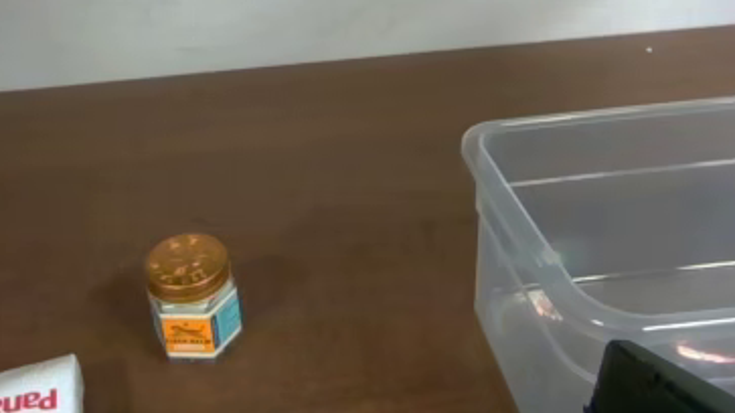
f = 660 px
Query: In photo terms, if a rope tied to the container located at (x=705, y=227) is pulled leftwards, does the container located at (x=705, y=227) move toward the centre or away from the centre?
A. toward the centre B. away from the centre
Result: A. toward the centre
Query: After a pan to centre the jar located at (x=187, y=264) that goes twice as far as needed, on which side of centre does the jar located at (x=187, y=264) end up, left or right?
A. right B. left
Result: A. right
